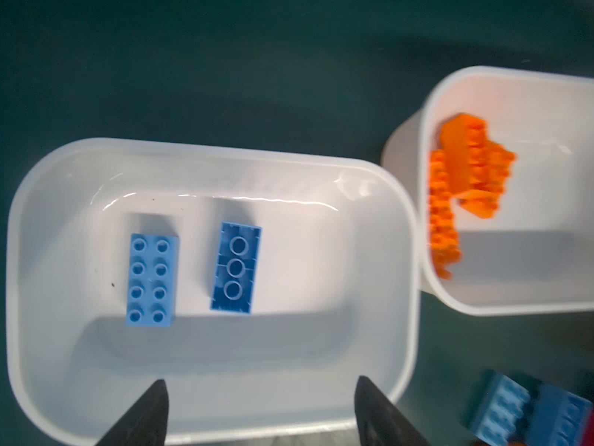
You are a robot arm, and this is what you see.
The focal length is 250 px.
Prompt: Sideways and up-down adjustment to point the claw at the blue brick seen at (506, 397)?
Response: 242 mm to the right, 153 mm down.

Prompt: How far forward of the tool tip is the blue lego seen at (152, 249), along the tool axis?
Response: 96 mm.

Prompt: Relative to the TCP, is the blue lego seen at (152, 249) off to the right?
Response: No.

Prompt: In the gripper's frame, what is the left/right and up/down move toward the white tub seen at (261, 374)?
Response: 1 mm to the right, 94 mm down.

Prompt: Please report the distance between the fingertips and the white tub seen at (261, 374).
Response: 117 mm.

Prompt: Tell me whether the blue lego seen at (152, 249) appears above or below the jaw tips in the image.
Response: Above.

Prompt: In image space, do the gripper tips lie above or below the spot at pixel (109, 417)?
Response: Above.

